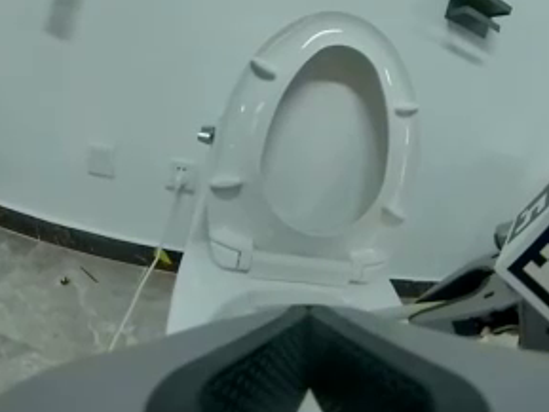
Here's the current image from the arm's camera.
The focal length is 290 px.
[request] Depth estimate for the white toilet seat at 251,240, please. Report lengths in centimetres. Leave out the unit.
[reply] 45.7
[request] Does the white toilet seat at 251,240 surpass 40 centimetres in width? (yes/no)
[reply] no
